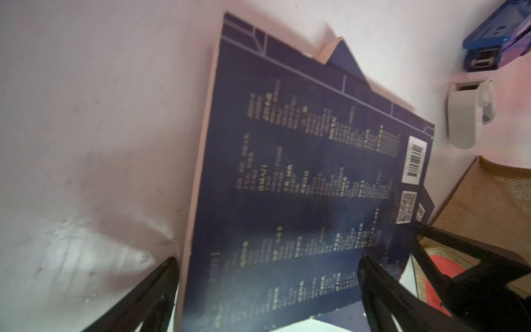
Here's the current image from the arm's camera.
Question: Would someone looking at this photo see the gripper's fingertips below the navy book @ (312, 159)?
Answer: yes

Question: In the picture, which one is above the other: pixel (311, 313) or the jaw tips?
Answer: the jaw tips

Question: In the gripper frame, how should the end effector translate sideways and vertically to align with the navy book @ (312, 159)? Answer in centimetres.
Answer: 2.5 to the right / 4.4 up

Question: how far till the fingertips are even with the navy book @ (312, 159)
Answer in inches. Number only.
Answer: 1.1

